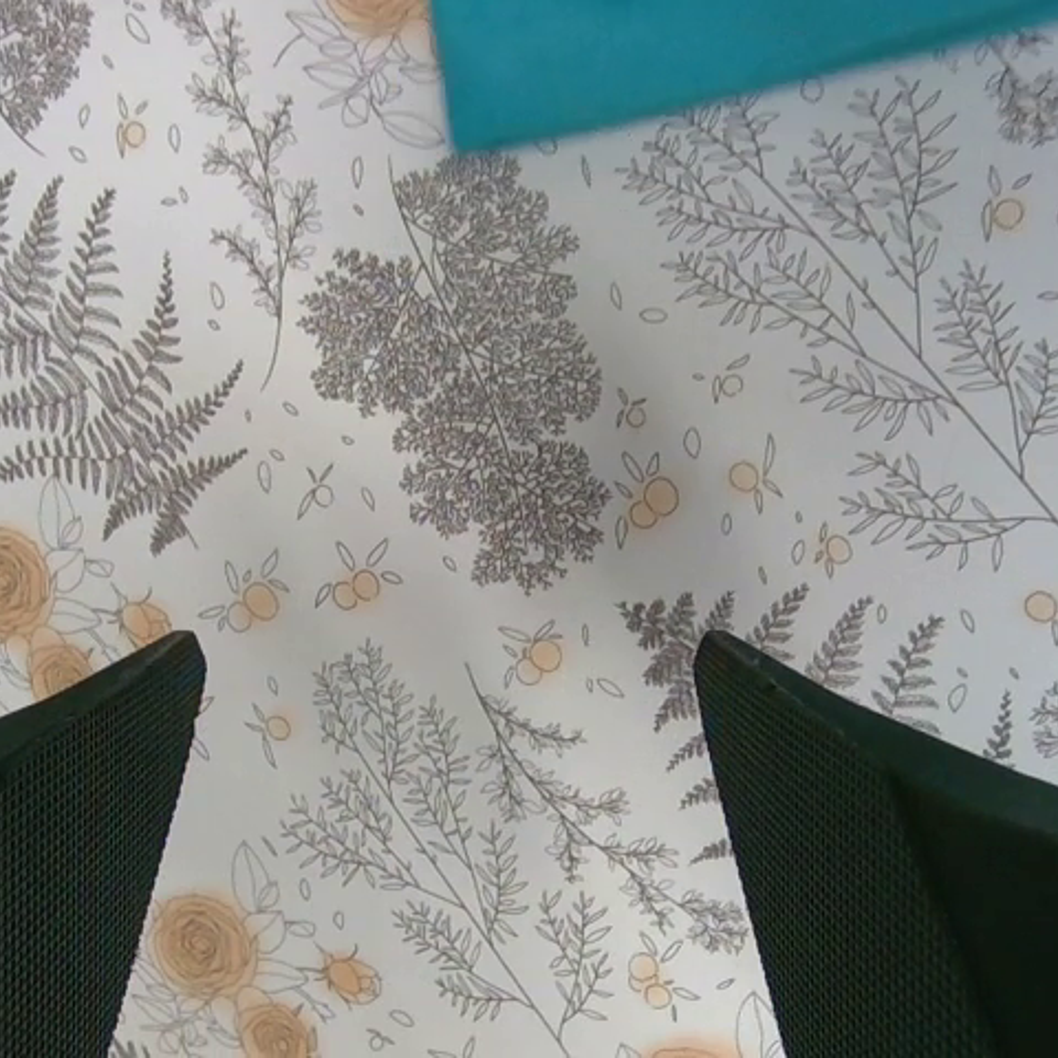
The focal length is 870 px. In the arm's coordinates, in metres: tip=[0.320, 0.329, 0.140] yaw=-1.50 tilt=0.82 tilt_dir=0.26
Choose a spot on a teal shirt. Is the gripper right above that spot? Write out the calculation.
Teal shirt: at (534, 67)
Going straight down, the gripper lands at: (529, 575)
Error right in the picture: about 0.000 m
Error up in the picture: about 0.148 m
Picture right, in the arm's axes = (cos(yaw), sin(yaw)) = (cos(-1.50), sin(-1.50)) = (0.071, -0.997)
Picture up, in the arm's axes = (-sin(yaw), cos(yaw)) = (0.997, 0.071)
Move = error right * picture right + error up * picture up = 0.000 * (0.071, -0.997) + 0.148 * (0.997, 0.071) = (0.148, 0.011) m
Goal = tip + move = (0.320, 0.329) + (0.148, 0.011) = (0.468, 0.340) m
Distance to move = sqrt(0.148^2 + 0.011^2) = 0.148 m
Lined up (within 0.02 m)? 0.148 >= 0.02, so no
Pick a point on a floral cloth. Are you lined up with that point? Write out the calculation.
Floral cloth: at (148, 329)
Going straight down, the gripper lands at: (529, 575)
Error right in the picture: about -0.126 m
Error up in the picture: about 0.078 m
Picture right, in the arm's axes = (cos(yaw), sin(yaw)) = (cos(-1.50), sin(-1.50)) = (0.071, -0.997)
Picture up, in the arm's axes = (-sin(yaw), cos(yaw)) = (0.997, 0.071)
Move = error right * picture right + error up * picture up = -0.126 * (0.071, -0.997) + 0.078 * (0.997, 0.071) = (0.069, 0.131) m
Goal = tip + move = (0.320, 0.329) + (0.069, 0.131) = (0.389, 0.460) m
Distance to move = sqrt(0.069^2 + 0.131^2) = 0.148 m
Lined up (within 0.02 m)? 0.148 >= 0.02, so no
